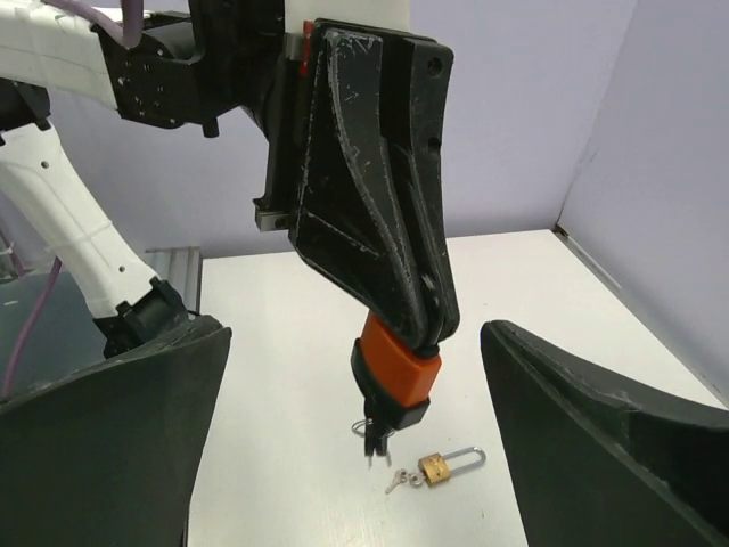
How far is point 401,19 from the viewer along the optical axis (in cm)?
18.4

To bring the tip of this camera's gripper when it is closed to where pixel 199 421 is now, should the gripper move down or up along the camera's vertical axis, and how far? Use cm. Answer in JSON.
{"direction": "down", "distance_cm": 2.4}

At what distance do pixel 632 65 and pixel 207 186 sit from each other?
29.14 inches

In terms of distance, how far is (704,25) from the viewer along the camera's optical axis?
0.621 metres

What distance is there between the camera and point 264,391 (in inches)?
22.92

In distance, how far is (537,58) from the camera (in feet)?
2.423

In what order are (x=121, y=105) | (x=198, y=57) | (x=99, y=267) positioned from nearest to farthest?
(x=198, y=57)
(x=121, y=105)
(x=99, y=267)

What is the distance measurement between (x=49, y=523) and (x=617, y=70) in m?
0.941

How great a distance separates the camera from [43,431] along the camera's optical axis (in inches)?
2.49

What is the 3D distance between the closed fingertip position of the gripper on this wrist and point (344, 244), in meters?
0.055

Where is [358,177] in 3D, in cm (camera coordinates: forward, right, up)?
(17.4, -0.1, 3.6)

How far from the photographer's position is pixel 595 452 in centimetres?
7.9

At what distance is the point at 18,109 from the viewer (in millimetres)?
387

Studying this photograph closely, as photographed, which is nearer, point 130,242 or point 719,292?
point 719,292

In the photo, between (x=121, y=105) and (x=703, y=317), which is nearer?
(x=121, y=105)

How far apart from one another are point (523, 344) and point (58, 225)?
459 millimetres

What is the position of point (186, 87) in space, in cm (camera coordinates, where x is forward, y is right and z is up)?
(25.3, -10.0, 10.4)

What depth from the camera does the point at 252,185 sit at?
0.771m

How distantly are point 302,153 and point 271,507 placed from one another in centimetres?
41.3

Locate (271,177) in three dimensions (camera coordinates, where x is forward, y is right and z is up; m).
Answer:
(0.209, -0.042, 0.043)

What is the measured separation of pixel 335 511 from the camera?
469mm

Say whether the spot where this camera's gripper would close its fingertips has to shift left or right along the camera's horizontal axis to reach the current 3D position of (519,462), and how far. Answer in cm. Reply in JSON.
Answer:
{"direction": "right", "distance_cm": 4.3}

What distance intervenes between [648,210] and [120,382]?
84.8 cm

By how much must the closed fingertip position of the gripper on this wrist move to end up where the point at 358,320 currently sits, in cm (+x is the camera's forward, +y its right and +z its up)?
(54.2, -0.3, -6.0)

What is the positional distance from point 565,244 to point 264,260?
0.606 meters

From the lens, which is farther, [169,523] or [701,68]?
[701,68]

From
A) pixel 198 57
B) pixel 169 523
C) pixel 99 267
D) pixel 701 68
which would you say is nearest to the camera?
pixel 169 523
